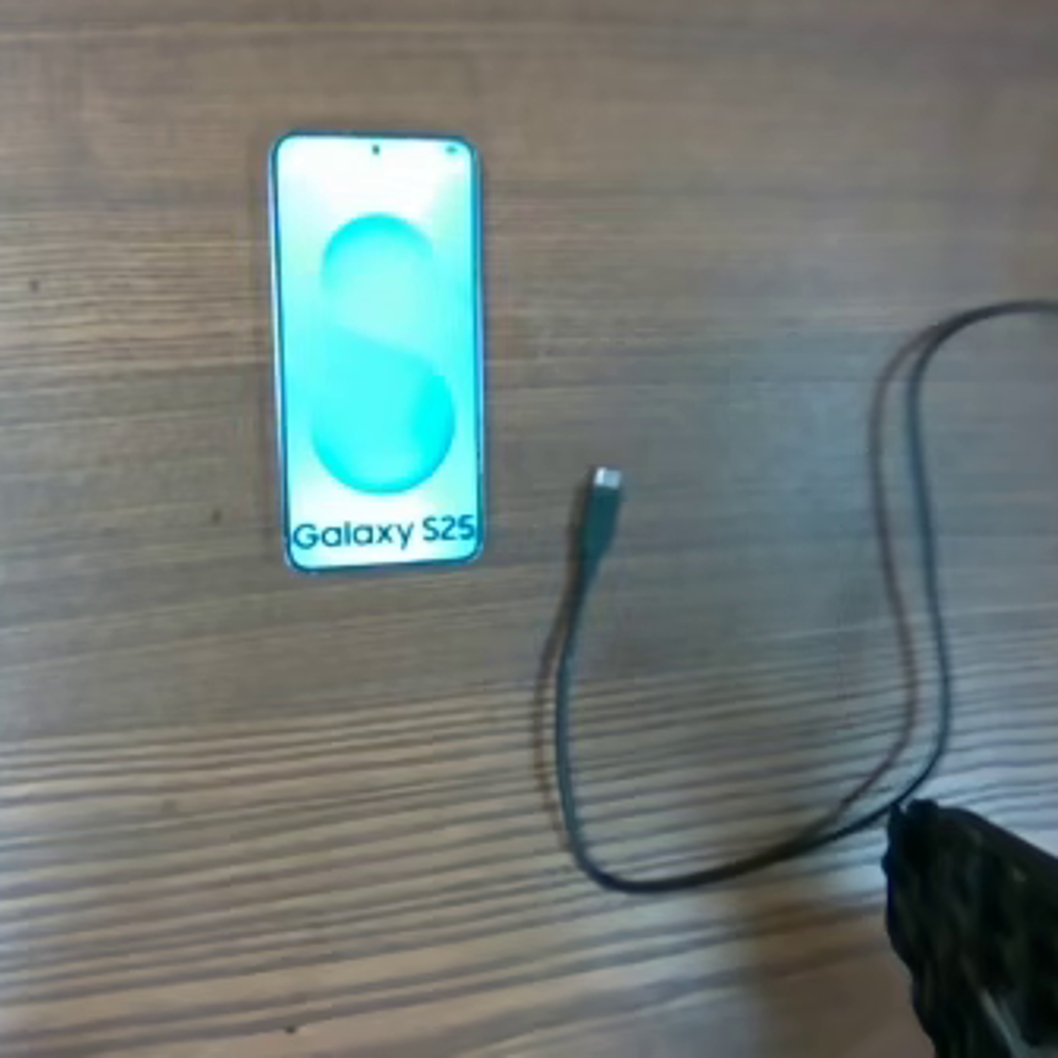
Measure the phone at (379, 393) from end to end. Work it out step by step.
Real span ≈ 14.3 cm
Endpoints: (373, 138), (383, 564)
Span in the image = √((383 - 373)² + (564 - 138)²) = 426 px
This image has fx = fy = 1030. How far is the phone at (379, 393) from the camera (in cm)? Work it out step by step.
Distance = focal length · real span / span in the image = 1030 · 14.3 / 426 = 34.6 cm
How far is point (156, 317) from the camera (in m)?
0.34
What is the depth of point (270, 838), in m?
0.36
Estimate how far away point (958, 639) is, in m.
0.43
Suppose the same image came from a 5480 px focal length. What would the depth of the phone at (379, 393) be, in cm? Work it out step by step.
Distance = focal length · real span / span in the image = 5480 · 14.3 / 426 = 184.0 cm
